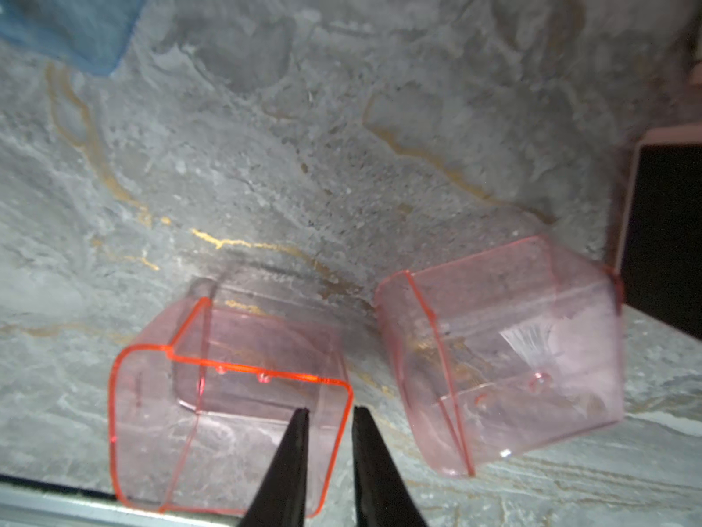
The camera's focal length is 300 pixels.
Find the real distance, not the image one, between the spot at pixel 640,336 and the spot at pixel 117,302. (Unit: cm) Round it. 19 cm
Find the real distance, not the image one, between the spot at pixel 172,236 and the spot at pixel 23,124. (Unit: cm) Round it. 5 cm
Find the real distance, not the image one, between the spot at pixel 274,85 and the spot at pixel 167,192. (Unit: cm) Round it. 4 cm
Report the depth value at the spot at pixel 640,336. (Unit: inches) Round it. 5 in
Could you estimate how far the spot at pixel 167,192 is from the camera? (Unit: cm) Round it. 9 cm
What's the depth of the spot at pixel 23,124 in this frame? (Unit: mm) 78 mm
